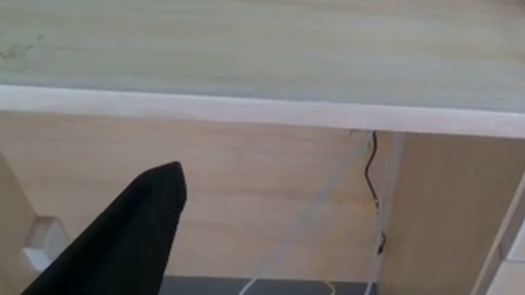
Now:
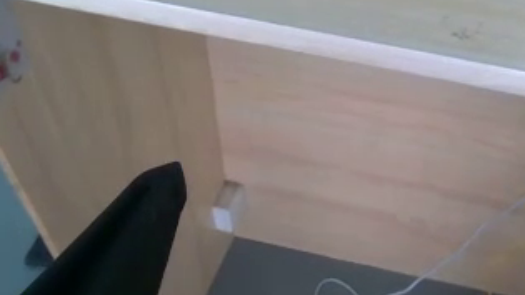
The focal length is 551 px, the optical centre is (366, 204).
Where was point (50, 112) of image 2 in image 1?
out of view
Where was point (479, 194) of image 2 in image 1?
[295, 189]
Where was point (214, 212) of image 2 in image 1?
[26, 253]
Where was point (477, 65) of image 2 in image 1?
[9, 87]
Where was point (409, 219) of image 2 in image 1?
[237, 225]
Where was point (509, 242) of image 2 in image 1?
[341, 232]
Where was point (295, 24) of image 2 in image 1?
out of view
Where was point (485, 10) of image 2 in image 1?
[56, 19]
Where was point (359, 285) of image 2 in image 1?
out of view
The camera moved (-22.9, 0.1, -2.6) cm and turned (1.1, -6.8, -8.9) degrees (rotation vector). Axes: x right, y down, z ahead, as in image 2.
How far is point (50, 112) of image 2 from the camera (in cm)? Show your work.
Same point in image 1: out of view, so can't triangulate
Depth by eye ≈ 61.7 cm
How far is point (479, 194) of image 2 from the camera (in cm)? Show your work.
Same point in image 1: (295, 189)
Lens distortion: small
Corrected for the turn = (295, 189) rotated by (-1.1, 6.8, 8.9) degrees = (363, 194)
Parallax in x = 363 − 479 = -116 px
Pixels from centre = 363 − 366 = -3 px
Depth = (focal length × move right − pixels from centre × move ahead) / parallax = (551 × (-22.9) − (-3) × (-2.6)) / (-116) = (-12617.9 − 7.8) / (-116) = -12625.7 / (-116) = 108.8 cm
